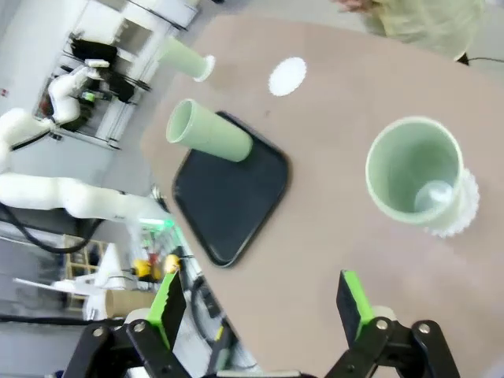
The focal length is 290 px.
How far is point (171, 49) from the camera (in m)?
0.712
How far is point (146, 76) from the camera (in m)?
3.775
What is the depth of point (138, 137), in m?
3.506
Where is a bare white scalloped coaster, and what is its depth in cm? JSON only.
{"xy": [287, 76], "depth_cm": 56.8}
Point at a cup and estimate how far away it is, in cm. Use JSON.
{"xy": [194, 127], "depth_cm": 48.0}
